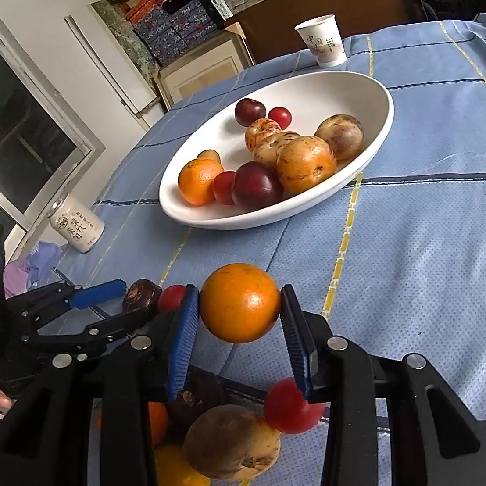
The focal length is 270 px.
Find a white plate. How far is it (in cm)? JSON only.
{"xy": [312, 98], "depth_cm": 30.5}
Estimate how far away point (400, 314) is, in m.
0.12
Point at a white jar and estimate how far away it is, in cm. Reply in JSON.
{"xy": [74, 220], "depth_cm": 35.7}
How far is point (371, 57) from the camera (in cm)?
34.0
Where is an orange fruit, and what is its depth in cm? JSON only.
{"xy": [239, 298], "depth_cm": 10.3}
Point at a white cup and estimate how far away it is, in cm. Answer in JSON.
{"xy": [320, 34], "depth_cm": 34.1}
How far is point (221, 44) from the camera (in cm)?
114.7
